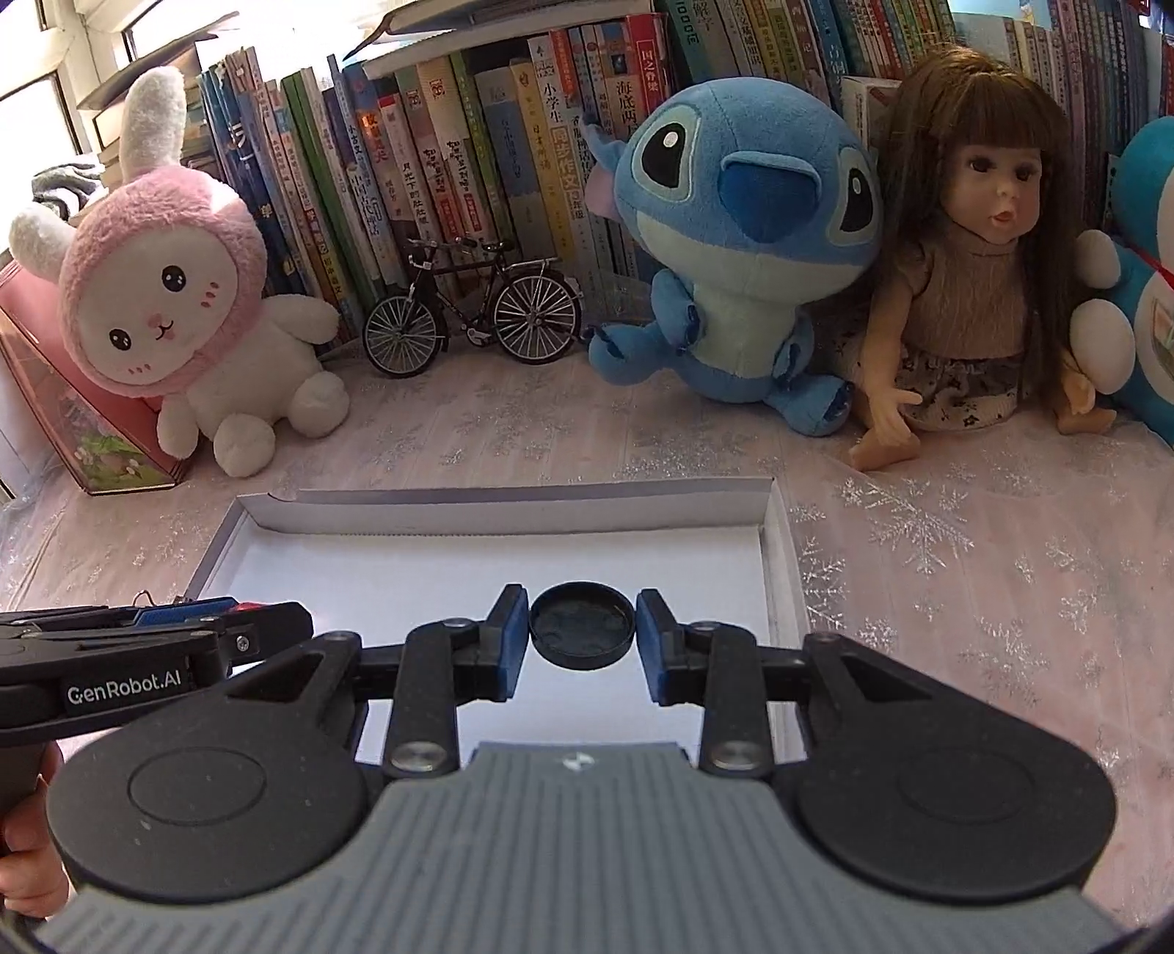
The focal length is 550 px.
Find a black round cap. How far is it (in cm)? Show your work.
Location: (582, 624)
Edge pixels: (582, 581), (582, 671)
Span in the image = 671 - 581 = 90 px
Actual span ~ 2.4 cm
Depth = focal length * actual span / span in the image = 550 * 2.4 / 90 = 14.7 cm
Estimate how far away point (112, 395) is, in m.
0.317
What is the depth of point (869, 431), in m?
0.267
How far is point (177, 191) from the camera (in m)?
0.236
